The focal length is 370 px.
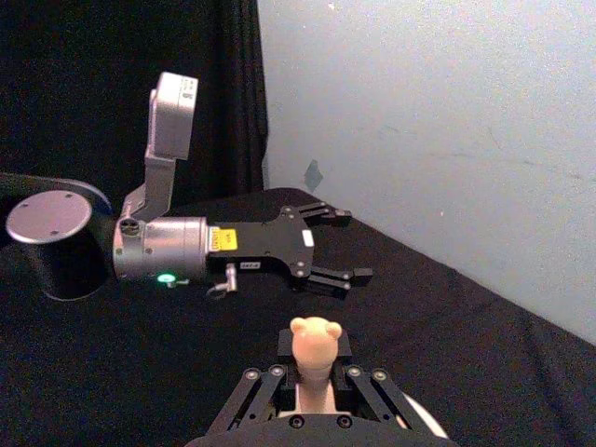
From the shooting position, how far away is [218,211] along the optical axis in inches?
29.40

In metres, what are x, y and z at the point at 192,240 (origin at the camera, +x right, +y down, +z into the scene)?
(-0.088, 0.015, 0.314)

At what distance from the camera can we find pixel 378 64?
58.5 centimetres

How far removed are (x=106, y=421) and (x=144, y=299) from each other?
0.18 meters

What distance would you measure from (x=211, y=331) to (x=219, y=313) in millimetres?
32

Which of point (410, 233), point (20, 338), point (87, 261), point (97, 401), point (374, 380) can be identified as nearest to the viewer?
point (374, 380)

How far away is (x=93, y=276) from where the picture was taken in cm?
30.4

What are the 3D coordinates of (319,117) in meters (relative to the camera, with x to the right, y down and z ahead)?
(0.049, -0.216, 0.747)

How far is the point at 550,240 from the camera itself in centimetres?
42.5

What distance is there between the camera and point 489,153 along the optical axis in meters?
0.47

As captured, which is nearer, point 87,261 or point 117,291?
point 87,261

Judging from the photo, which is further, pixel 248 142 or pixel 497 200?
pixel 248 142

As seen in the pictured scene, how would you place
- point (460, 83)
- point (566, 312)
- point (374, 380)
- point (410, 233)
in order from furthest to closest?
point (410, 233), point (460, 83), point (566, 312), point (374, 380)

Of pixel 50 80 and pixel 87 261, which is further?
pixel 50 80

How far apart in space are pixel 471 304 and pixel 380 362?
16.7 centimetres

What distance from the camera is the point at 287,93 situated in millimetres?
827

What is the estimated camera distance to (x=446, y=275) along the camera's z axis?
0.53m

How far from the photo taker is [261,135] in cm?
94.0

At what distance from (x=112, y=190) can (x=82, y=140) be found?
12.9 cm

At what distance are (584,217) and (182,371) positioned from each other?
17.77 inches

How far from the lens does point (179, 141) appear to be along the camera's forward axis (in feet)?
0.75

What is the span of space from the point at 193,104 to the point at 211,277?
0.17m

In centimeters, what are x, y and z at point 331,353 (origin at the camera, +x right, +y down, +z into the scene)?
(1.3, 4.8, 13.6)
